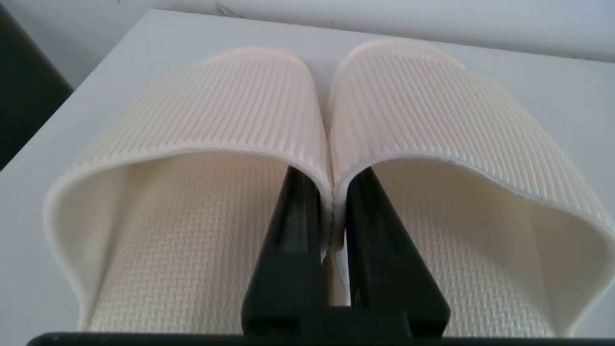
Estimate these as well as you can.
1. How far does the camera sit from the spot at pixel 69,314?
17.0cm
